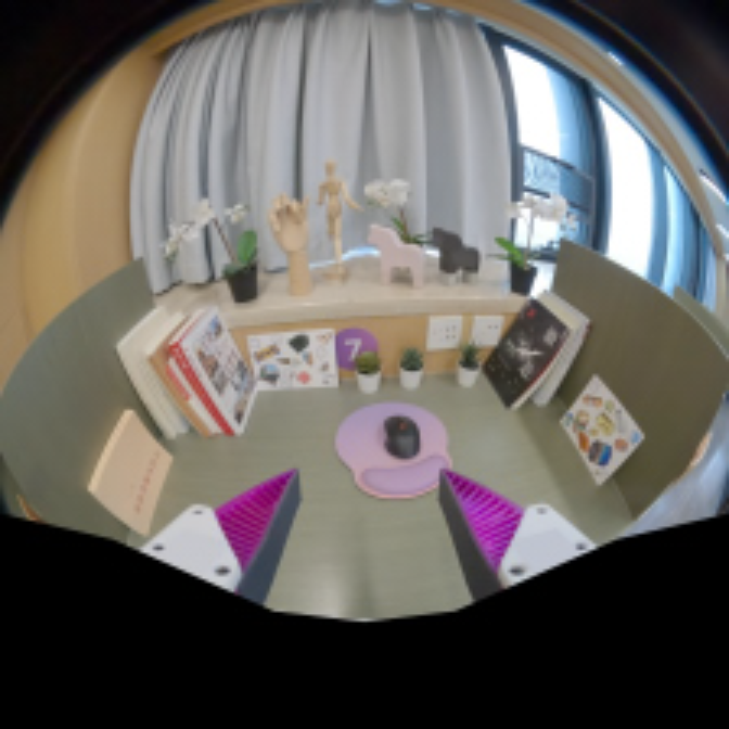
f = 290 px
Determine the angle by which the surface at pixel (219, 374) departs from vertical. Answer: Roughly 12°
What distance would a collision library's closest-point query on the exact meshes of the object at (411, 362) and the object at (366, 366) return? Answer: Roughly 54 mm
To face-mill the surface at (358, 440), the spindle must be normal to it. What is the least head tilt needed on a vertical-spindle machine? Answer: Roughly 1°
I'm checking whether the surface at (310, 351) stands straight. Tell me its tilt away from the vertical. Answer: Roughly 9°
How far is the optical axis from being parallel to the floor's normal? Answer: Roughly 55°
